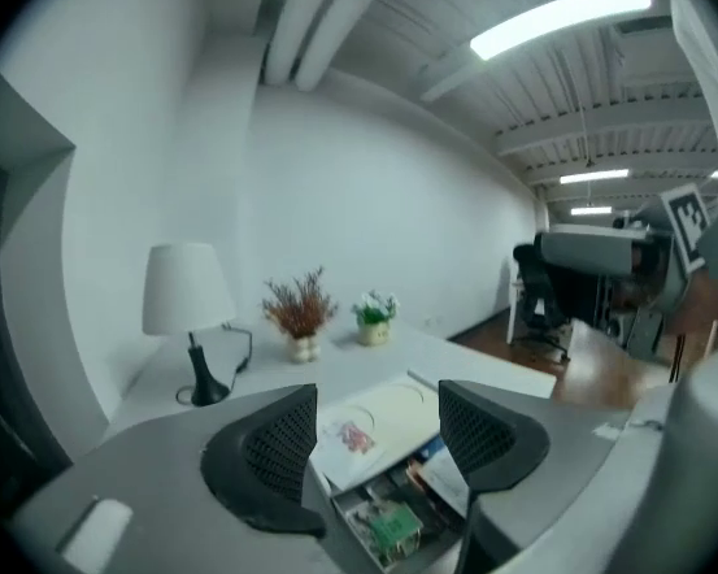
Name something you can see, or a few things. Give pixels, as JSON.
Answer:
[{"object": "shallow box", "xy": [351, 543]}]

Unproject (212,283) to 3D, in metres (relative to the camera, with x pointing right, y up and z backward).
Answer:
(-0.289, 0.005, -0.337)

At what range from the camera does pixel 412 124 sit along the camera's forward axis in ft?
4.70

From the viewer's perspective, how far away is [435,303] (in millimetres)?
1844

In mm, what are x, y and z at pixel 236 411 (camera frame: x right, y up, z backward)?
(-54, -55, -71)

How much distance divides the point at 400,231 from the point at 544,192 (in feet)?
14.66

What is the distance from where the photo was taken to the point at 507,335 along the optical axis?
2.07 meters

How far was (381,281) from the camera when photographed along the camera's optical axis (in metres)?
1.49

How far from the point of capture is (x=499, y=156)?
84.89 inches

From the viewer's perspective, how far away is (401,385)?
337mm

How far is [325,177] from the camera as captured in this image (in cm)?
117.0

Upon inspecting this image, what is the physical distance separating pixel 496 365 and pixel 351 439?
1.523ft

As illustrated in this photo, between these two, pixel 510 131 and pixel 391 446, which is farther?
pixel 510 131

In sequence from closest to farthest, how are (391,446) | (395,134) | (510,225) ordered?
1. (391,446)
2. (395,134)
3. (510,225)

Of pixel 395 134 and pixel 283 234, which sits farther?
pixel 395 134

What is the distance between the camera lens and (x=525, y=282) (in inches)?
60.90

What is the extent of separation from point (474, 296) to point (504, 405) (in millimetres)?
2561

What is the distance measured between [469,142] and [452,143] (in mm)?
357
